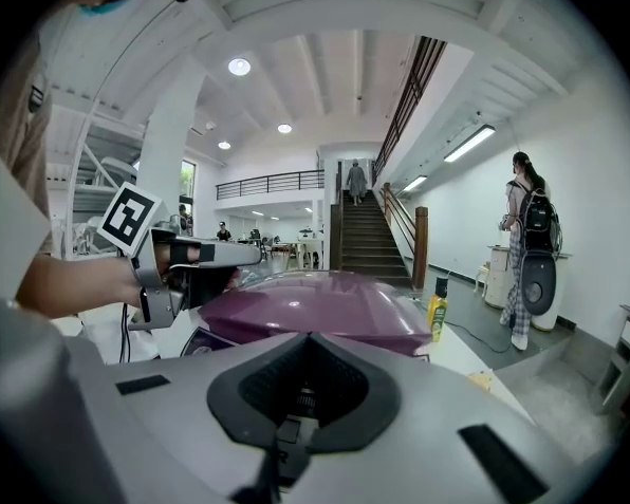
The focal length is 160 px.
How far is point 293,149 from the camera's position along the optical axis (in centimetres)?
653.7

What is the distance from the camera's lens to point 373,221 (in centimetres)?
406.9

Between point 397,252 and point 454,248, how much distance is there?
1387 mm

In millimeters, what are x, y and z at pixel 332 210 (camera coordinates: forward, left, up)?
(2419, -270, 639)

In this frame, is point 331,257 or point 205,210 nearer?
point 331,257

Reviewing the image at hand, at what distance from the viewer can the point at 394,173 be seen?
136.33 inches

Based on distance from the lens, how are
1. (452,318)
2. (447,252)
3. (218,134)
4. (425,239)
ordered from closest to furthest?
(452,318) → (425,239) → (447,252) → (218,134)

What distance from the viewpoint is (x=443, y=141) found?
2.053m

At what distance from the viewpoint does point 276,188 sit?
6.831 metres

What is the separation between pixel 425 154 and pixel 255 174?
686.0 centimetres

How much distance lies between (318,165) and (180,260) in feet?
24.824

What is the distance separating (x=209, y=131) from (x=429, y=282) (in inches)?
351.46

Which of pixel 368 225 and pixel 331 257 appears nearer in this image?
pixel 331 257

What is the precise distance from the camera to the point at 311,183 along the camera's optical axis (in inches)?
261.49

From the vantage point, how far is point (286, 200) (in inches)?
264.44

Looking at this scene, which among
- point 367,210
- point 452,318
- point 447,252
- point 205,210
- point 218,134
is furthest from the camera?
point 205,210

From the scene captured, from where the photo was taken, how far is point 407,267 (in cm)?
261.3

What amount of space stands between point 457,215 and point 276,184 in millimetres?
6680

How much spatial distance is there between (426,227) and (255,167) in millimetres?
7499

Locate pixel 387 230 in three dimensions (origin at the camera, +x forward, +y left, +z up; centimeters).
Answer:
(367.3, -175.6, 51.7)

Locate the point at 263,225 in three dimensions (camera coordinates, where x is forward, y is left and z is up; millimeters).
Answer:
(7911, 2627, 1364)

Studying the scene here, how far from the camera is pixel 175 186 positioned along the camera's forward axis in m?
0.862

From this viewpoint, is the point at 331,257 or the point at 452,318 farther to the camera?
the point at 331,257
